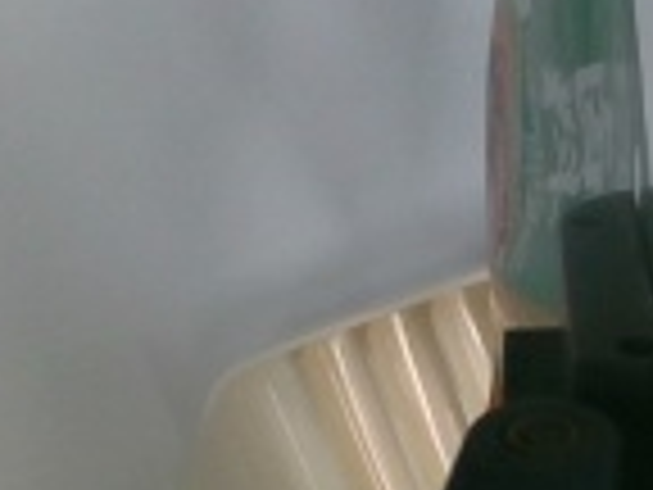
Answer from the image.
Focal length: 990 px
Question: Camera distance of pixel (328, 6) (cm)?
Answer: 37.4

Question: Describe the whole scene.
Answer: A cream-coloured ridged object lies on a plain, pale grey surface. To the right, a greenish item with whitish markings stands above it, next to dark gripper parts at the edge of the view. The picture is rather blurry.

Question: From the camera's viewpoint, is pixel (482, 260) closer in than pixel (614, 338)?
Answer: No.

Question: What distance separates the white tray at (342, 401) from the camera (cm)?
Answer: 39.2

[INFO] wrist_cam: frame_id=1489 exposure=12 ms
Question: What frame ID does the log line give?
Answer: The log line gives a frame ID of 1489.

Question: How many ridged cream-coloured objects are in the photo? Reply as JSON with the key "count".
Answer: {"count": 1}

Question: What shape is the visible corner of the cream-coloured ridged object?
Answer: Rounded

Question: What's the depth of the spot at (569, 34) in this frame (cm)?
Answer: 13.7

